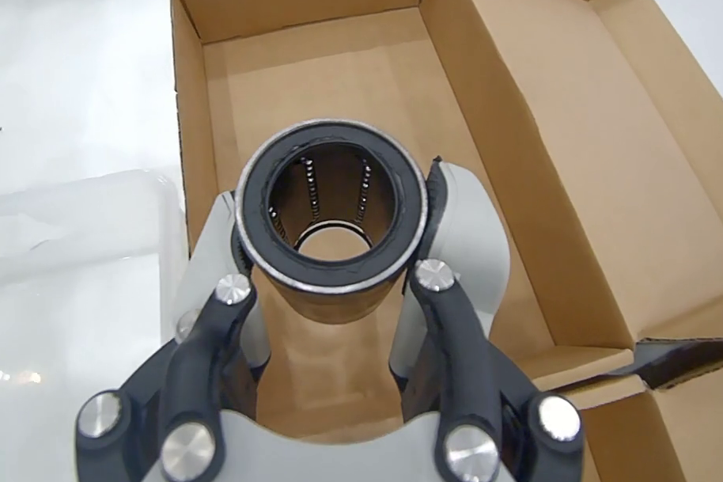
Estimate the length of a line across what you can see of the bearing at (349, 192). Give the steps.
Physical size ≈ 5.2 cm
Opposite edges: (270, 280), (396, 141)
Size in pixels = √((396 − 270)² + (280 − 141)²) = 188 px
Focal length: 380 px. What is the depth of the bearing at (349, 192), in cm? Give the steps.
Distance from the camera = focal length × physical size ÷ size in pixels = 380 × 5.2 ÷ 188 = 10.5 cm
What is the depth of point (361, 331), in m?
0.24
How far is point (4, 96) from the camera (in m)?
0.32
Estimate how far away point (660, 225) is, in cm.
22.8
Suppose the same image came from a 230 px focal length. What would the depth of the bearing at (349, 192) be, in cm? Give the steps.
Distance from the camera = focal length × physical size ÷ size in pixels = 230 × 5.2 ÷ 188 = 6.4 cm
